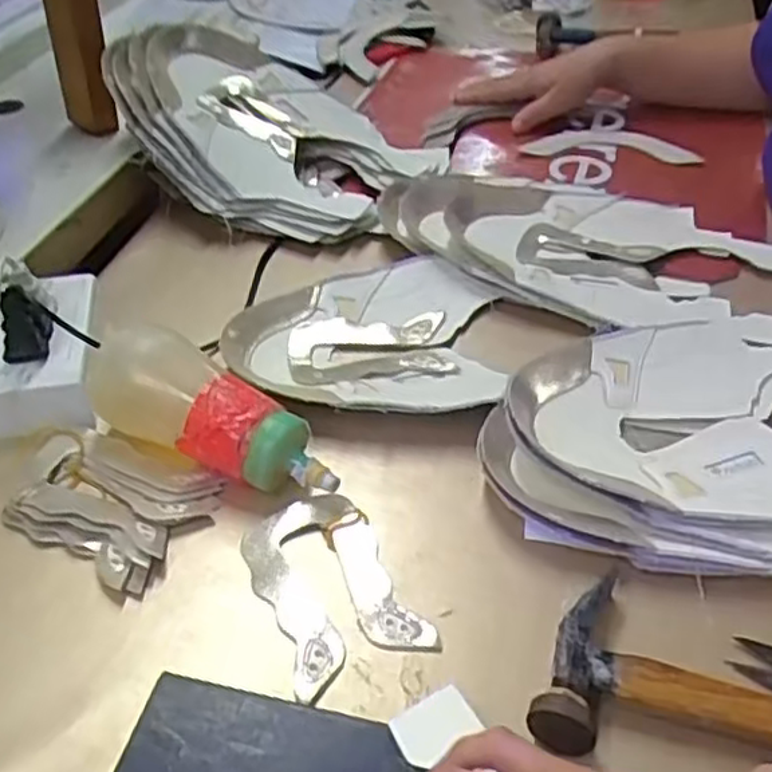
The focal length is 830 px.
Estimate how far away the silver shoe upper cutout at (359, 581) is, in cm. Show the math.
Endpoints: (250, 528), (320, 696)
Real size: about 9.4 cm
Apparent size = sqrt((320 - 250)^2 + (696 - 528)^2) = 182 px
Depth = focal length * real size / apparent size = 830 * 9.4 / 182 = 42.9 cm
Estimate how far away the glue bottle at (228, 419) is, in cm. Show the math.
Endpoints: (85, 374), (340, 482)
Real size: about 16.1 cm
Apparent size = sqrt((340 - 85)^2 + (482 - 374)^2) = 277 px
Depth = focal length * real size / apparent size = 830 * 16.1 / 277 = 48.2 cm
